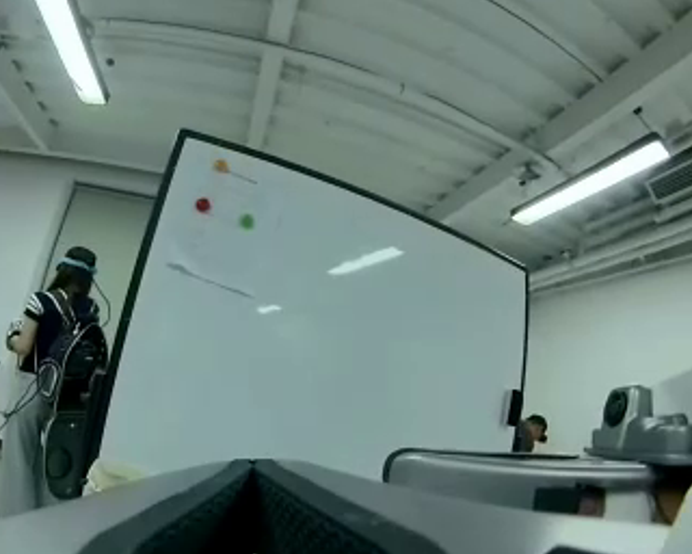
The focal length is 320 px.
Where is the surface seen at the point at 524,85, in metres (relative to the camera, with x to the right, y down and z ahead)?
(1.052, -1.066, 1.731)

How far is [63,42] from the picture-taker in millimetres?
1041

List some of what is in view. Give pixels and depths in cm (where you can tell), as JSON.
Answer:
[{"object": "whiteboard", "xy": [314, 379], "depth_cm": 69.3}, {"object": "standing person", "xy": [27, 433]}]

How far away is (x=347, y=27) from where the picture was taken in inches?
58.74

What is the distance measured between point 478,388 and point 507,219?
2600mm

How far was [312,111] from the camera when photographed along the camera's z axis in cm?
212.8

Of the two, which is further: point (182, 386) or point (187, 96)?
point (187, 96)

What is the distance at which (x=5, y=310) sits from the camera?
183.1 centimetres

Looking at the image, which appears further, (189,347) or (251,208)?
(251,208)

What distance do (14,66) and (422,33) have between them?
105.17 inches

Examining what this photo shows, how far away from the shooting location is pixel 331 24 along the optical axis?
1483 millimetres

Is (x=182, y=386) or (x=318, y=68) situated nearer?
(x=182, y=386)

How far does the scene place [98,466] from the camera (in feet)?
1.349

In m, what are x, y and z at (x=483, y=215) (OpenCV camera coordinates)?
(1.289, -0.573, 3.110)

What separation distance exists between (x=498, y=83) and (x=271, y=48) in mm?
1248

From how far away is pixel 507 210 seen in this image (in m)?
2.986

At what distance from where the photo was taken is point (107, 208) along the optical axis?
2.473 metres

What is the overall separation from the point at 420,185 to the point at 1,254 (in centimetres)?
384.0
